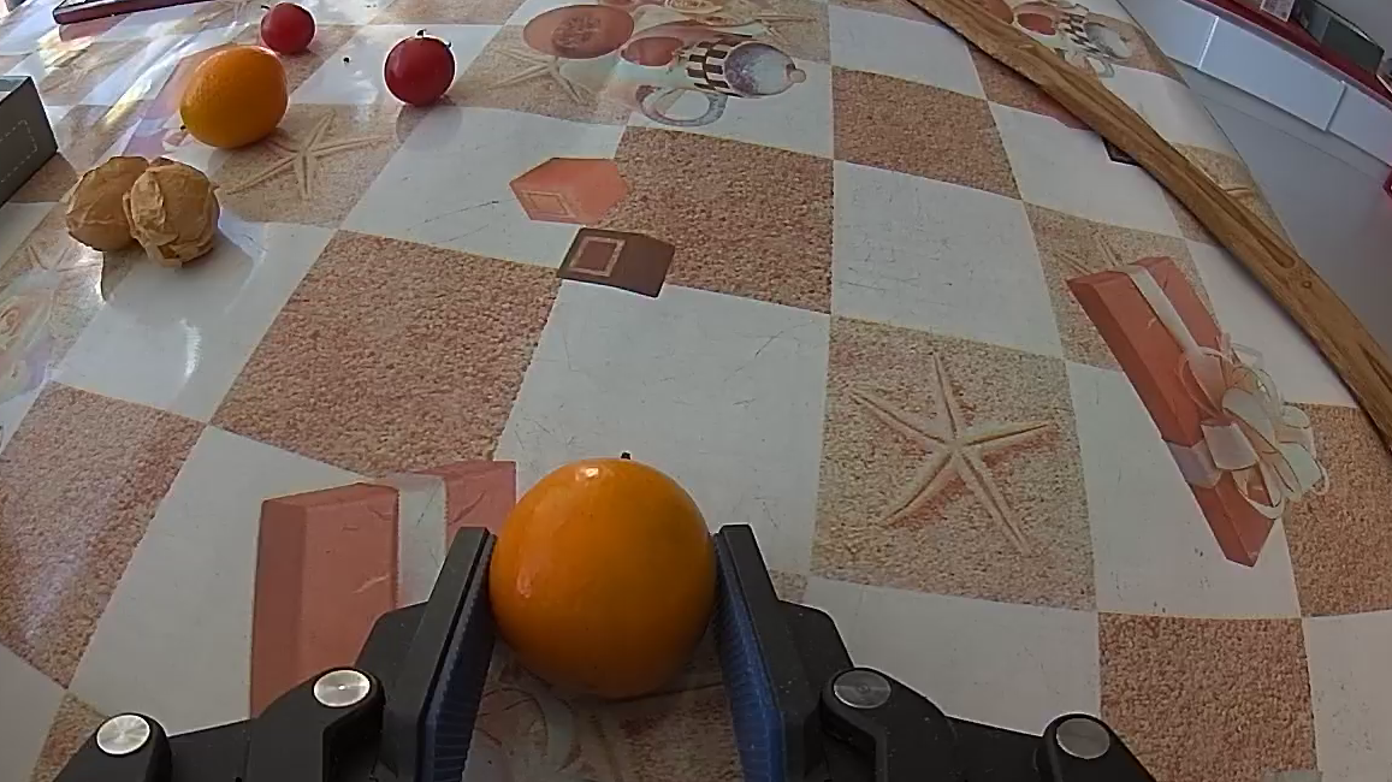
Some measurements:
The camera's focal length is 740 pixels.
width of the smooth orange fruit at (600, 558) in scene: 1.3 in
